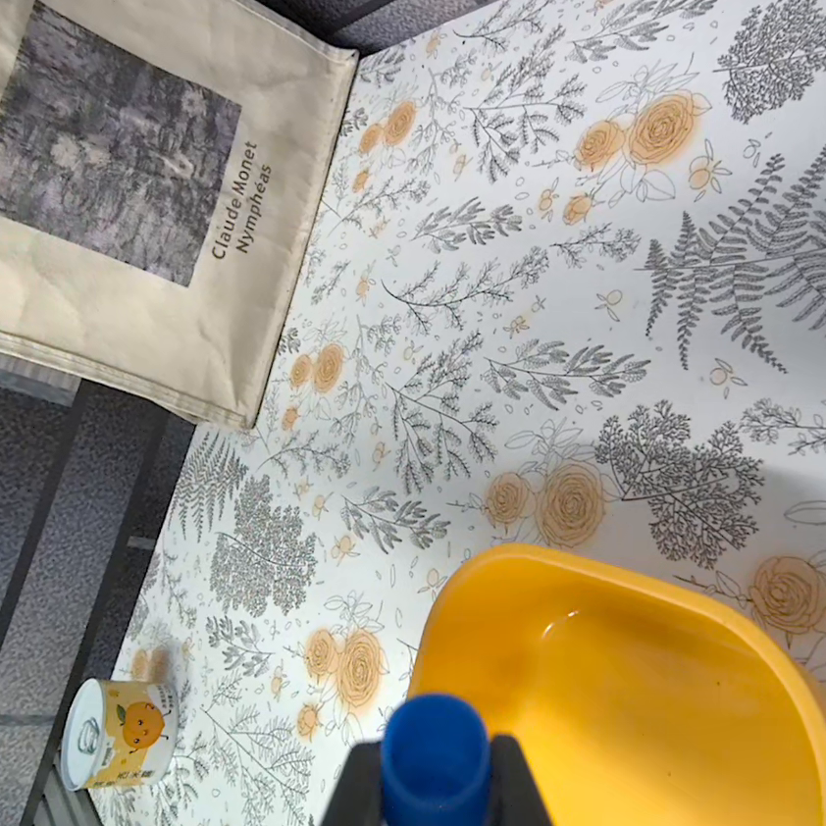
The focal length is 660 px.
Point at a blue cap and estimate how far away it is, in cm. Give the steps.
Position in the image: (432, 737)
Endpoints: (382, 774), (490, 774)
Apparent span = 490 - 382 = 108 px
True span ≈ 1.4 cm
Depth = focal length * true span / apparent span = 660 * 1.4 / 108 = 8.6 cm
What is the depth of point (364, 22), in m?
0.625
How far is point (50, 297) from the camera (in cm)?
53.3
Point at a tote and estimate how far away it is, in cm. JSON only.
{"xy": [118, 120], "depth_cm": 54.0}
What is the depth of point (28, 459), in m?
0.646
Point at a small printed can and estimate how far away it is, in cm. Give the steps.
Position in the image: (118, 729)
Endpoints: (63, 733), (174, 740)
Apparent span = sqrt((174 - 63)^2 + (740 - 733)^2) = 111 px
True span ≈ 8.9 cm
Depth = focal length * true span / apparent span = 660 * 8.9 / 111 = 52.9 cm
